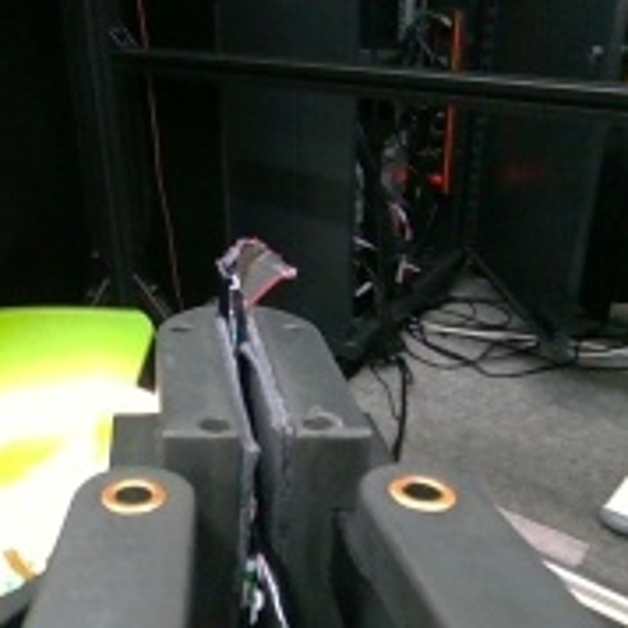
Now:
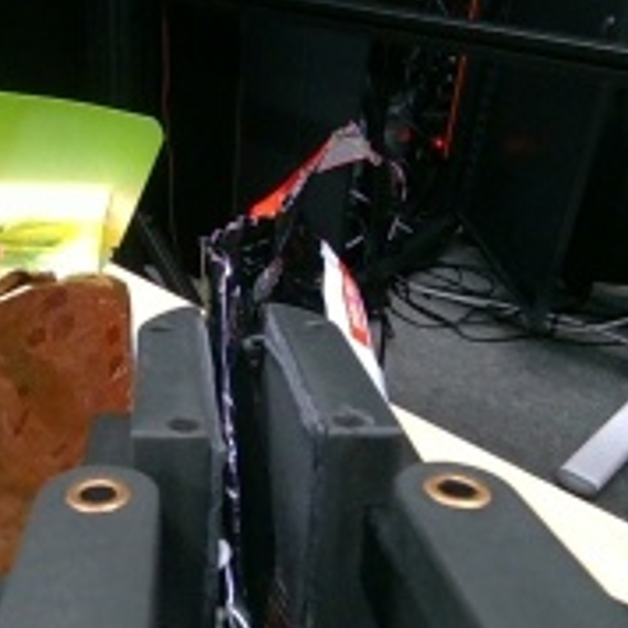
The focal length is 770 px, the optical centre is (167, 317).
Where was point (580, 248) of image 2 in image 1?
[594, 271]
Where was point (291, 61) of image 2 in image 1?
[280, 119]
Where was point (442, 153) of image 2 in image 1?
[442, 189]
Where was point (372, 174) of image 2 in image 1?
[373, 219]
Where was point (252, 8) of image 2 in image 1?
[236, 77]
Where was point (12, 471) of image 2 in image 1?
out of view
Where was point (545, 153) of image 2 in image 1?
[546, 183]
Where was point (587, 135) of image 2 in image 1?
[588, 164]
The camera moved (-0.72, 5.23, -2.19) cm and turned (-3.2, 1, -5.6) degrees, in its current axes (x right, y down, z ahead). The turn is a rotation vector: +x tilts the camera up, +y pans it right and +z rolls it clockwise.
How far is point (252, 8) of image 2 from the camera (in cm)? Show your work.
In image 1: (236, 77)
Lens distortion: small
With the camera's turn undone = (236, 77) rotated by (3.2, -1, 5.6) degrees = (249, 37)
Parallax in y = 37 − 8 = 29 px
Pixels from centre = 37 − 317 = -280 px
Depth = (focal length × move down − pixels from centre × move ahead) / parallax = (770 × 5.23 − (-280) × (-2.19)) / 29 = (4027.1 − 613.2) / 29 = 3413.9 / 29 = 117.7 cm
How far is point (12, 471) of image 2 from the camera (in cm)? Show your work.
In image 1: out of view, so can't triangulate
Depth by eye ≈ 18.6 cm
